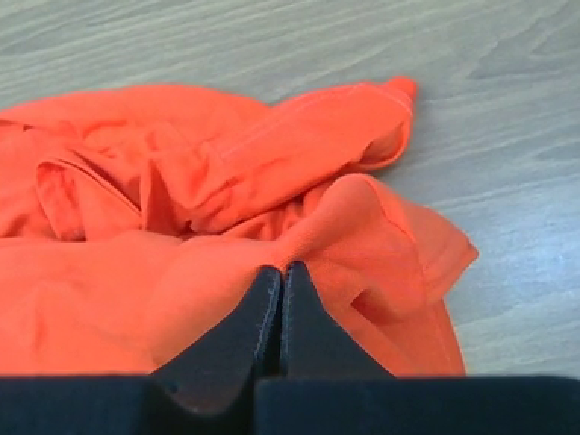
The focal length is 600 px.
In camera coordinates, point (426,32) has a depth of 37 cm.
The segment joining point (85,350) and point (426,32) has a length of 27 cm.
From the viewpoint of this photo, point (85,350) is 30 cm away.
From the lens, point (112,344) is about 29 cm away.
The distance between the camera and point (11,341) comes out to 31 cm.
